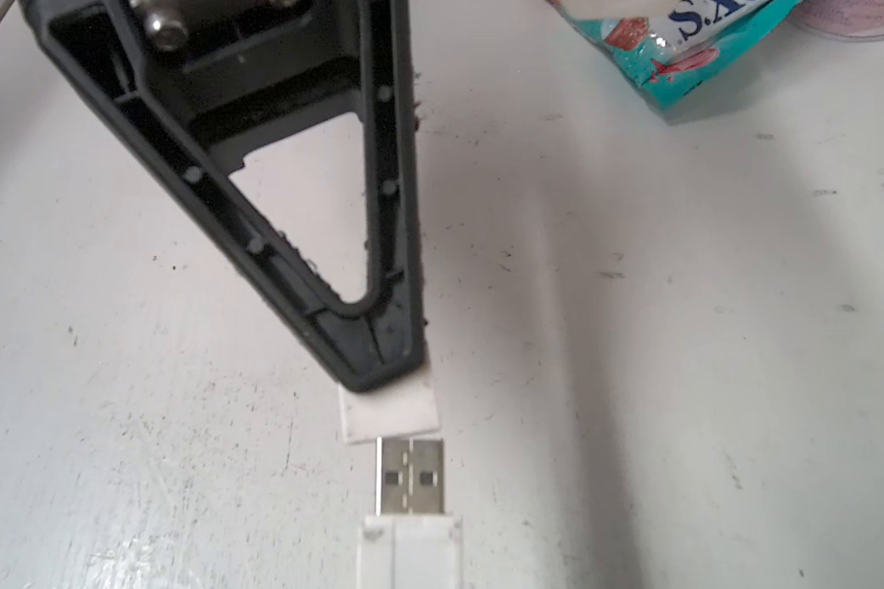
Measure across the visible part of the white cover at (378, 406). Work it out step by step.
Actual size ~ 1.8 cm
Opposite edges: (338, 413), (437, 398)
Apparent size = sqrt((437 - 338)**2 + (413 - 398)**2) = 100 px
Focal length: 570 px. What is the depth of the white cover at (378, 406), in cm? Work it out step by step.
Depth = focal length * actual size / apparent size = 570 * 1.8 / 100 = 10.3 cm
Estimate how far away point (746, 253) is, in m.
0.250
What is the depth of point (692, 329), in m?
0.230
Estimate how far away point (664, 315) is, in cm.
23.3
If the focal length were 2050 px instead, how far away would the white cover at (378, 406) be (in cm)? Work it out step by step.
Depth = focal length * actual size / apparent size = 2050 * 1.8 / 100 = 36.9 cm
